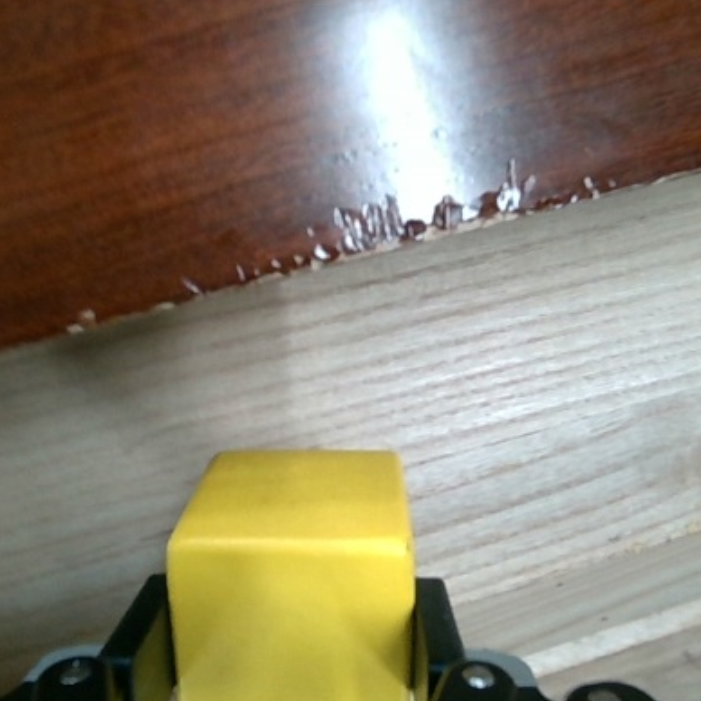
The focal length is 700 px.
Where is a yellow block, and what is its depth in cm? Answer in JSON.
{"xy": [291, 544], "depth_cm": 13.8}
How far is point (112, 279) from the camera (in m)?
0.137
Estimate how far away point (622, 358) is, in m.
0.249
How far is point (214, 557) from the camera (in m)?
0.137
